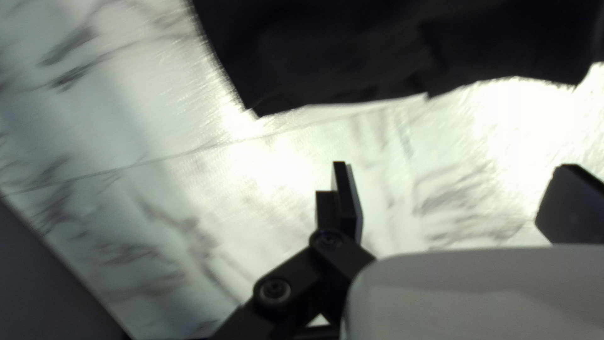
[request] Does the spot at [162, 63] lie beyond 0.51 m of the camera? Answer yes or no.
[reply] no
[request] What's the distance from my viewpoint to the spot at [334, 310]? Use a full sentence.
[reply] The camera is separated from the spot at [334, 310] by 0.105 m.
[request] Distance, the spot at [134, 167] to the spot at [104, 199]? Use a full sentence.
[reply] The 3D distance between the spot at [134, 167] and the spot at [104, 199] comes to 0.067 m.
